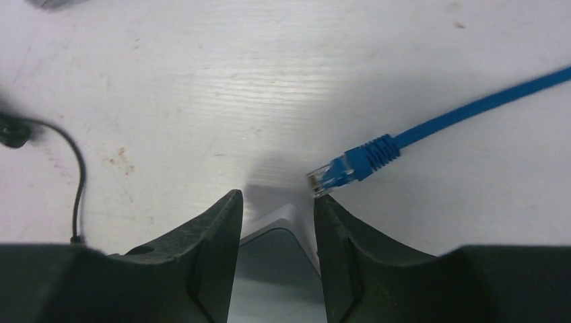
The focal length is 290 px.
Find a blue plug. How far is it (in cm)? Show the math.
Pixel: (337, 171)
Edge pixels: (309, 185), (397, 147)
Span in the image = sqrt((397 - 309)^2 + (185 - 147)^2) = 96 px
Physical span: about 4.5 cm
Depth = focal length * physical span / span in the image = 290 * 4.5 / 96 = 13.6 cm
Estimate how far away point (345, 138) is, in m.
0.144
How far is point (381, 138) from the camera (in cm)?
13.7
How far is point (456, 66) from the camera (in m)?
0.130
